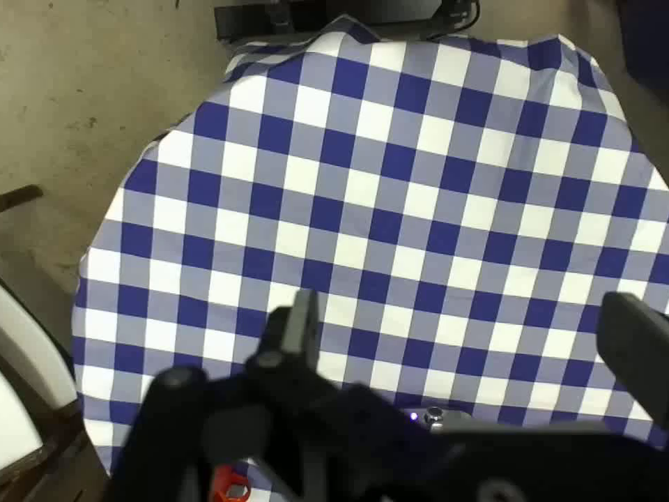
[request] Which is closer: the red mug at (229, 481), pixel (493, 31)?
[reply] I'd say the red mug at (229, 481).
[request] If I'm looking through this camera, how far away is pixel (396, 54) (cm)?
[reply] The depth is 63.7 cm.
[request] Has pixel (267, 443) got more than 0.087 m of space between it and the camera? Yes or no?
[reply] yes
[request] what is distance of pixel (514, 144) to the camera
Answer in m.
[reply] It's about 0.660 m away.
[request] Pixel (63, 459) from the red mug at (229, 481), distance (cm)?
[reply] It comes to 57.1 cm.
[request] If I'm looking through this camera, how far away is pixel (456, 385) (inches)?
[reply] About 29.8 in from the camera.
